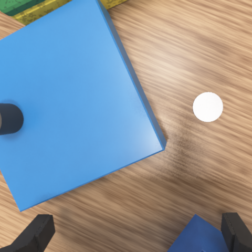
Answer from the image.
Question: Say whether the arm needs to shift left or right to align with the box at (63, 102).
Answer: left

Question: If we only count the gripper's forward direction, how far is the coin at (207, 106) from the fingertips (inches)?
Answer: about 0.9 in

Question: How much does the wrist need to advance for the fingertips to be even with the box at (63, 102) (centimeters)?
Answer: about 0.7 cm

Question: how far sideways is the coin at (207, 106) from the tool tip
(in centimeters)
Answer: 4.2 cm to the right

